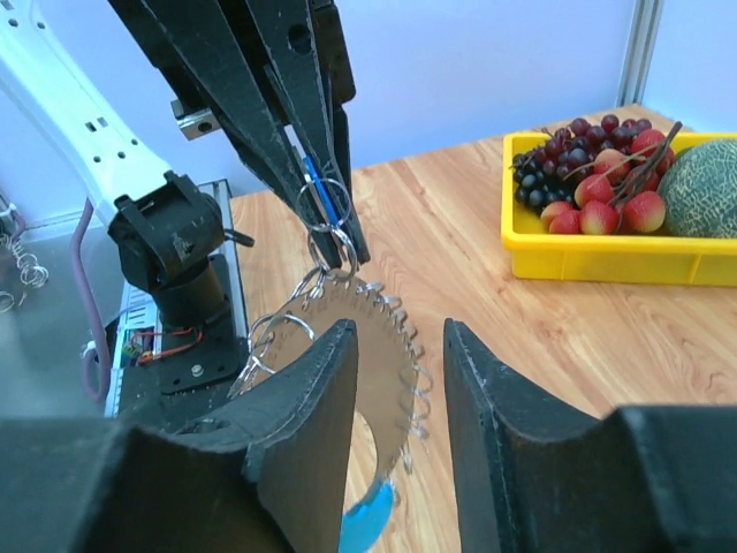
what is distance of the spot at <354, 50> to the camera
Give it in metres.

0.701 metres

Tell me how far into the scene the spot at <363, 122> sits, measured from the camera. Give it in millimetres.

766 millimetres

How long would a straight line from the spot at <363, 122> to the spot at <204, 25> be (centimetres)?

63.2 centimetres

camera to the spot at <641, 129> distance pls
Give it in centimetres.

55.3 centimetres

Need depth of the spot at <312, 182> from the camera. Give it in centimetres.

17.8 centimetres

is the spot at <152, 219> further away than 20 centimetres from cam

Yes

